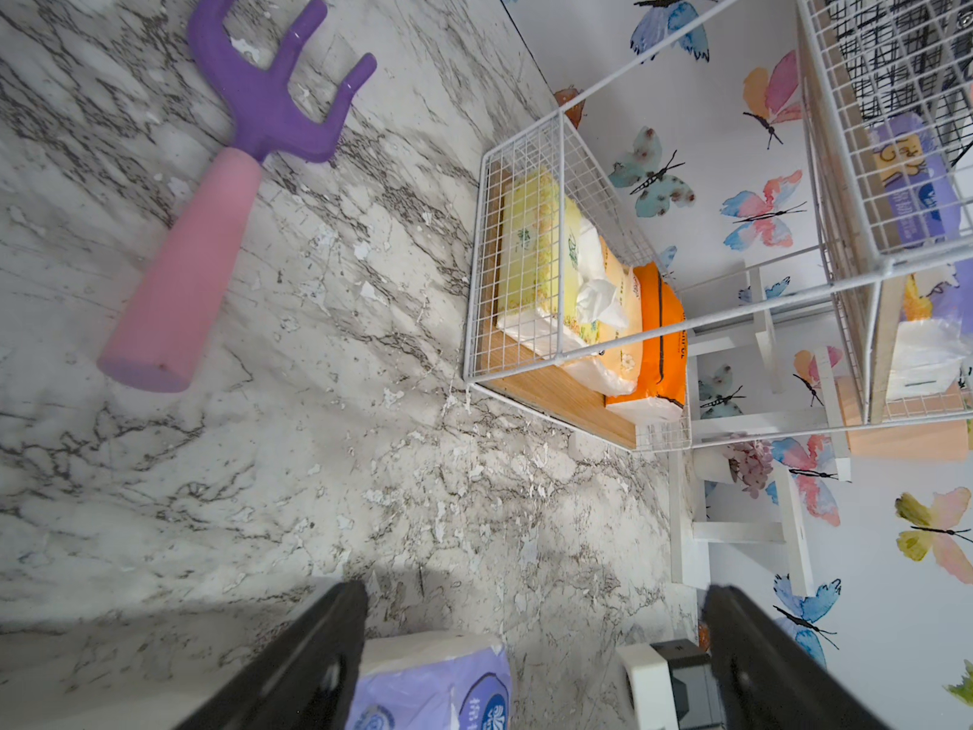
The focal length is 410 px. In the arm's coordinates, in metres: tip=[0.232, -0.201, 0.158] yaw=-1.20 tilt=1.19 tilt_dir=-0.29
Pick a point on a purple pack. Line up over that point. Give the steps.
Purple pack: pixel (434, 677)
Going straight down, the gripper lands at: (241, 574)
Gap right in the image ≈ 0.059 m
Gap up in the image ≈ -0.039 m
Image right, in the arm's axes = (cos(yaw), sin(yaw)) = (cos(-1.20), sin(-1.20)) = (0.362, -0.932)
Image up, in the arm's axes = (-sin(yaw), cos(yaw)) = (0.932, 0.362)
Move = gap right · image right + gap up · image up = 0.059 · (0.362, -0.932) + (-0.039) · (0.932, 0.362) = (-0.015, -0.069) m
Target = tip + move = (0.232, -0.201) + (-0.015, -0.069) = (0.217, -0.270) m
Length of the move = √((-0.015)² + (-0.069)²) = 0.071 m
Lined up to begin with (within 0.02 m)? 0.071 ≥ 0.02, so no
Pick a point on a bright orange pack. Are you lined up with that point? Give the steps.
Bright orange pack: pixel (657, 399)
Going straight down, the gripper lands at: (241, 574)
Gap right in the image ≈ 0.327 m
Gap up in the image ≈ 0.139 m
Image right, in the arm's axes = (cos(yaw), sin(yaw)) = (cos(-1.20), sin(-1.20)) = (0.362, -0.932)
Image up, in the arm's axes = (-sin(yaw), cos(yaw)) = (0.932, 0.362)
Move = gap right · image right + gap up · image up = 0.327 · (0.362, -0.932) + 0.139 · (0.932, 0.362) = (0.248, -0.254) m
Target = tip + move = (0.232, -0.201) + (0.248, -0.254) = (0.480, -0.455) m
Length of the move = √(0.248² + (-0.254)²) = 0.355 m
Lined up (within 0.02 m)? 0.355 ≥ 0.02, so no
